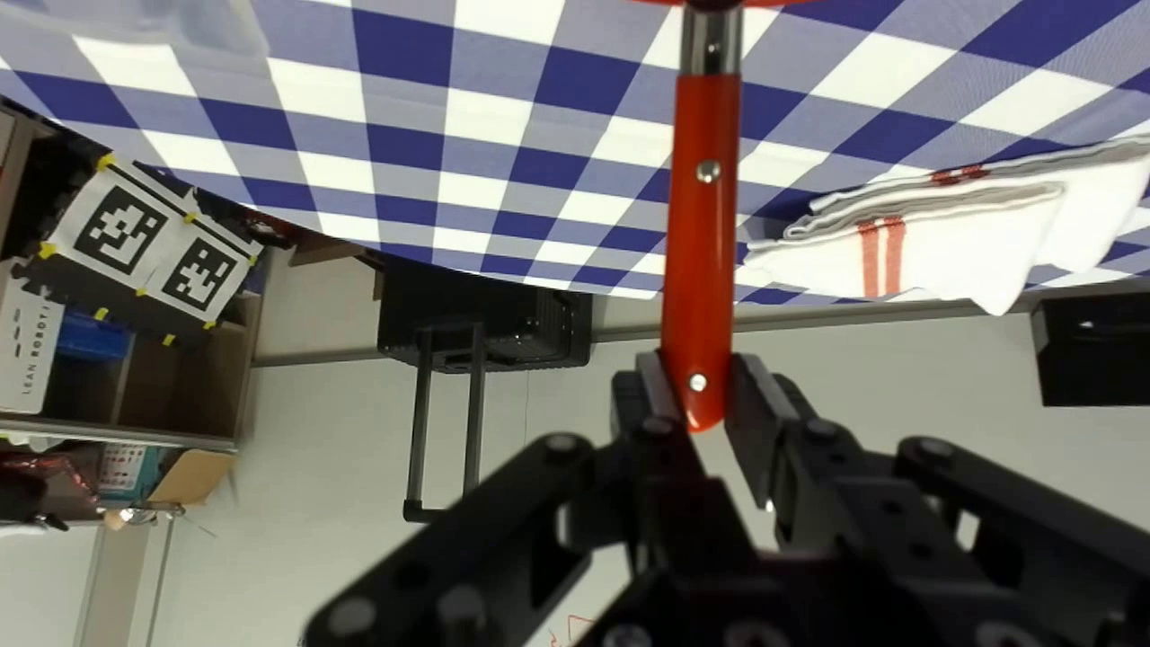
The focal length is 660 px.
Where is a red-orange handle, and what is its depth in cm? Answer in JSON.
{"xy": [704, 158], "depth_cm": 15.5}
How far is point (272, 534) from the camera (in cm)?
178.8
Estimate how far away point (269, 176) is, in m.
0.41
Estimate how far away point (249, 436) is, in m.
1.92
